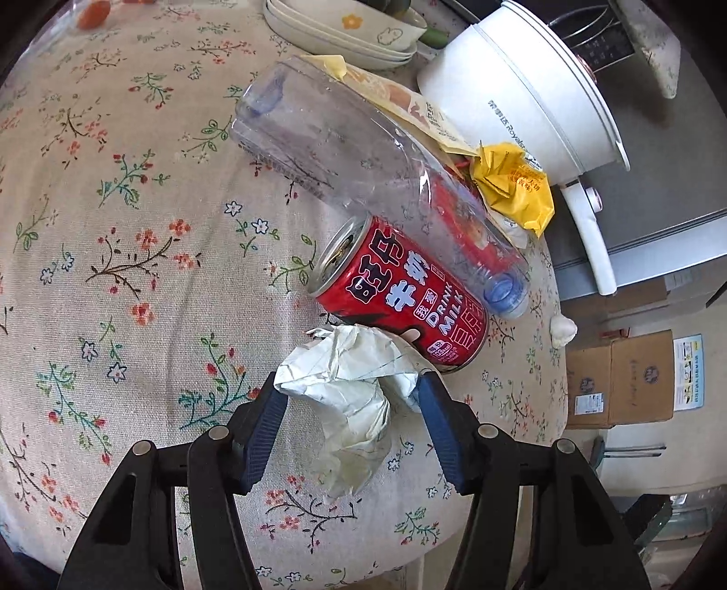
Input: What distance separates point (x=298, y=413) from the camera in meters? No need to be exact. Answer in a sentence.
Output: The camera is 0.14 m from point (x=298, y=413).
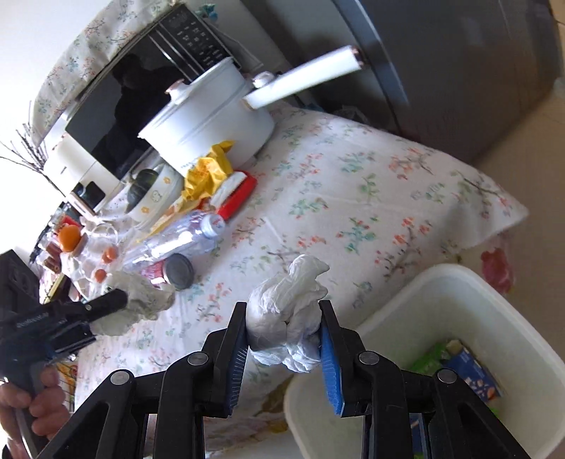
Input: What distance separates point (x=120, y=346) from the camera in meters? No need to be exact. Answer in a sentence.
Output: The camera is 0.32 m from point (x=120, y=346).
